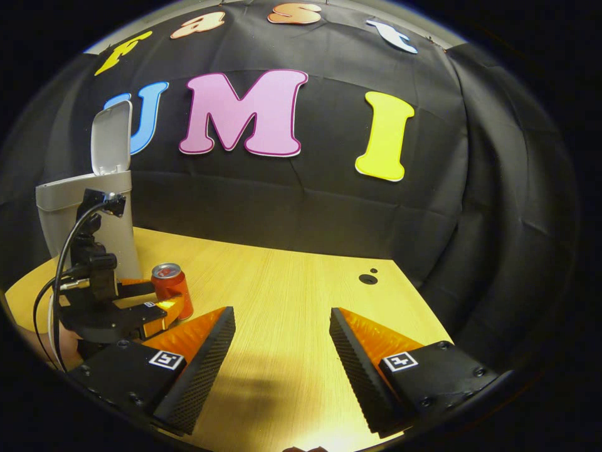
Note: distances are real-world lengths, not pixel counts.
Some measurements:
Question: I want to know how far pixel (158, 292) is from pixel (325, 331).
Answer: 0.304 metres.

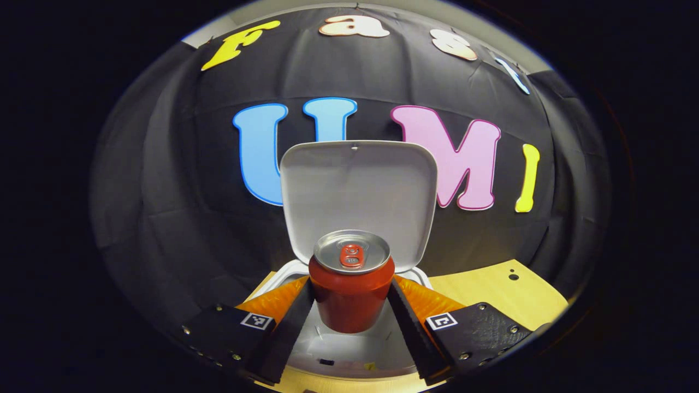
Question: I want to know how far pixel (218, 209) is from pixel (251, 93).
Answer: 0.429 metres.

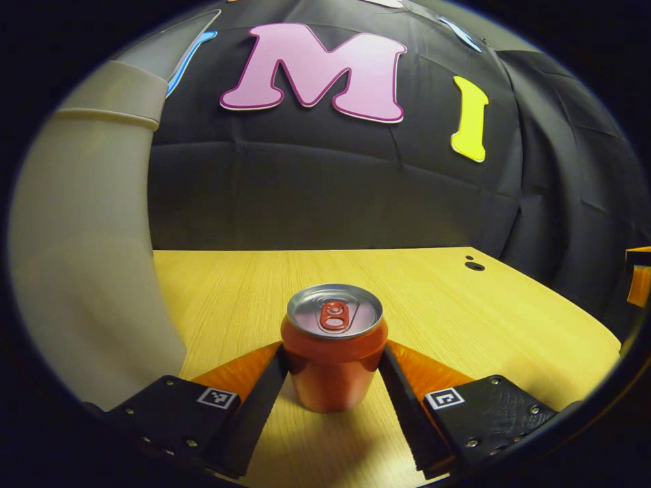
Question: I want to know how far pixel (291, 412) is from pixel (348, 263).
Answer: 0.340 metres.

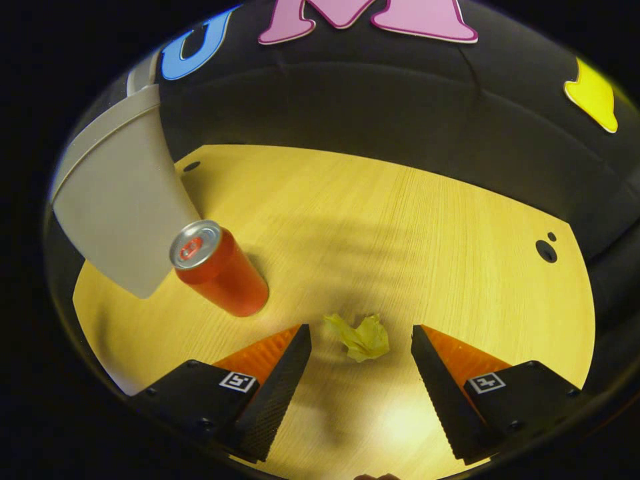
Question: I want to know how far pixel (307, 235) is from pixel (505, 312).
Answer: 0.281 metres.

